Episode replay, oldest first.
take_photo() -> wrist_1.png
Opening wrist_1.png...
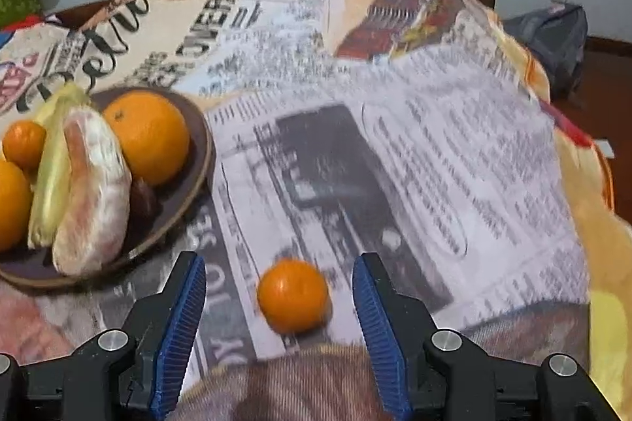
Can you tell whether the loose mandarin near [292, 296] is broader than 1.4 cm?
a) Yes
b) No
a) Yes
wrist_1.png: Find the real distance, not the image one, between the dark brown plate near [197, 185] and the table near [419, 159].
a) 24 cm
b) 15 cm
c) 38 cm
b) 15 cm
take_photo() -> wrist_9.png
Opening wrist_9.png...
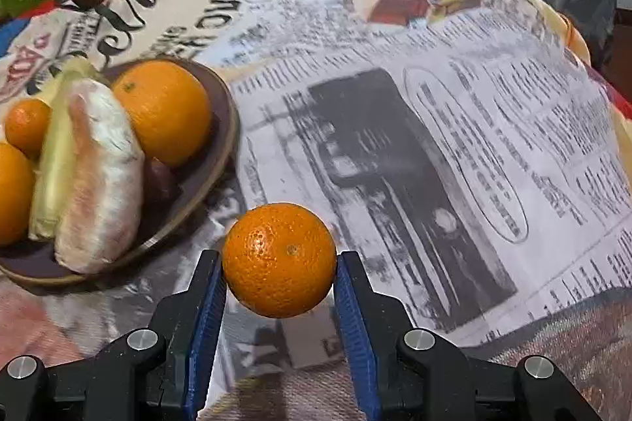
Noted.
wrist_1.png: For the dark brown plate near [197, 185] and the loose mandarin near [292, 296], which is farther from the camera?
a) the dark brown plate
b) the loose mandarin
a) the dark brown plate
